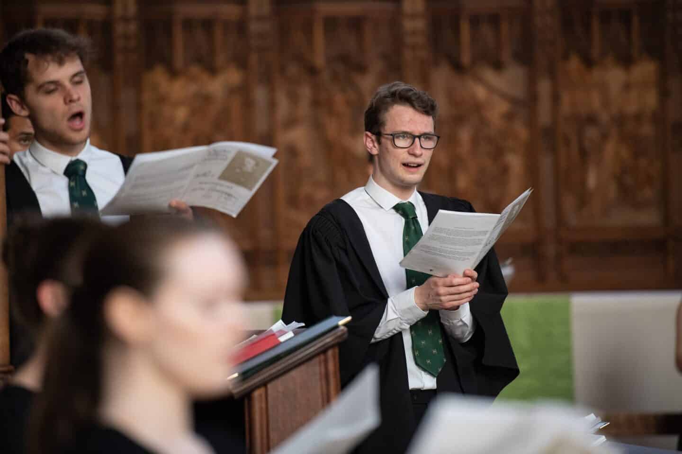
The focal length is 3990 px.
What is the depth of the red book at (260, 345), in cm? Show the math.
Opposite edges: (234, 361), (292, 331)
Actual size ≈ 12.5 cm
Apparent size = √((292 - 234)² + (361 - 331)²) = 65 px
Distance from the camera = focal length × actual size / apparent size = 3990 × 12.5 / 65 = 767.3 cm
